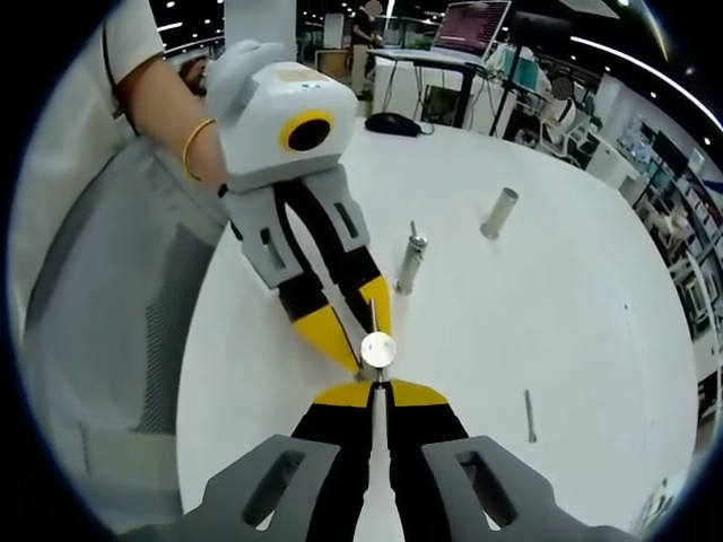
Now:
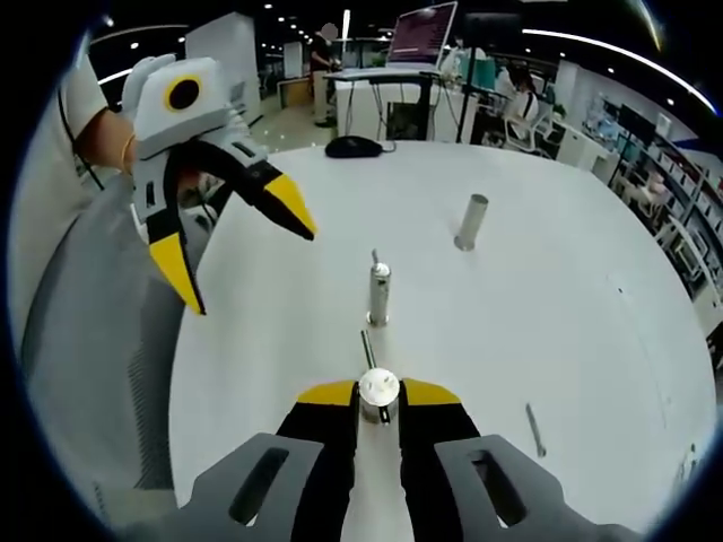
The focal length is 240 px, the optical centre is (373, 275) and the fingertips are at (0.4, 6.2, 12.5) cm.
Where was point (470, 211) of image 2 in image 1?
[500, 202]
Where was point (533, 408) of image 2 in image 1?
[531, 395]
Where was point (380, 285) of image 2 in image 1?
[415, 253]
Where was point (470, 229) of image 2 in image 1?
[497, 220]
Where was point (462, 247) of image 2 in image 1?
[487, 235]
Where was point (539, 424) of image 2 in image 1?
[534, 412]
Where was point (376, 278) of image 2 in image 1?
[414, 246]
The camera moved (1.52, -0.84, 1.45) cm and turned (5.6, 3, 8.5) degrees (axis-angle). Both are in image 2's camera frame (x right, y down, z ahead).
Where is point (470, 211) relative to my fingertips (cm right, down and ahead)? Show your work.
Same point in image 1: (500, 202)
Lens distortion: too large to triangulate
Estimated depth ≈ 22.6 cm
Right of the camera ≈ 10.0 cm
Down from the camera ≈ -6.6 cm
Offset = (right, down, depth) − fingertips = (10.0, -6.6, 22.6) − (0.4, 6.2, 12.5) = (9.6, -12.8, 10.1) cm
Between the fingers? no
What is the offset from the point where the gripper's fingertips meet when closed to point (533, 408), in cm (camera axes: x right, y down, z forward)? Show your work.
Same point in image 1: (531, 395)
Lens distortion: too large to triangulate
Estimated depth ≈ 14.4 cm
Right of the camera ≈ 13.4 cm
Down from the camera ≈ 11.1 cm
Offset = (right, down, depth) − fingertips = (13.4, 11.1, 14.4) − (0.4, 6.2, 12.5) = (13.0, 4.9, 1.9) cm
Between the fingers? no
